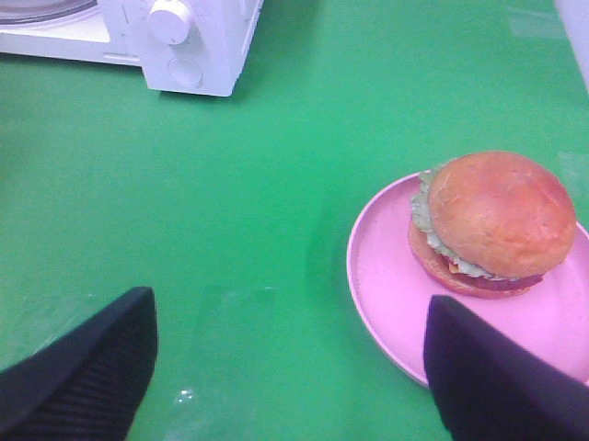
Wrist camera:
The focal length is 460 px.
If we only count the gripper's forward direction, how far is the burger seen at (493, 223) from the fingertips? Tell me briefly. Looks like 0.188 m.
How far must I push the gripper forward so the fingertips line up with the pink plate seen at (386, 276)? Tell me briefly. 0.231 m forward.
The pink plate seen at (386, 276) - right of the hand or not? yes
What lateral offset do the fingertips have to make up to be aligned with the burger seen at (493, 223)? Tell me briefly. About 0.141 m right, I think.
